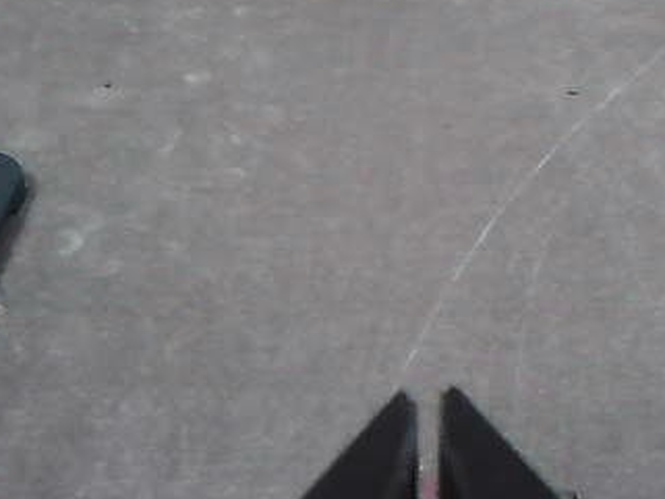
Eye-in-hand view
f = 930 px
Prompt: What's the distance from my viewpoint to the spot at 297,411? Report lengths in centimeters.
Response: Approx. 28.5 cm

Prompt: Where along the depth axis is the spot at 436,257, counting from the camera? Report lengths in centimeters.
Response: Approx. 34.7 cm

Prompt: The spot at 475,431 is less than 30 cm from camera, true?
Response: Yep

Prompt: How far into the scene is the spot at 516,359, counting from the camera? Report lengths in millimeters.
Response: Approx. 304 mm

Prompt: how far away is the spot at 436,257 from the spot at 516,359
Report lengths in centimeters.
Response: Approx. 5.9 cm

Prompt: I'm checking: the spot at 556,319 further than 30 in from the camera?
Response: Nope

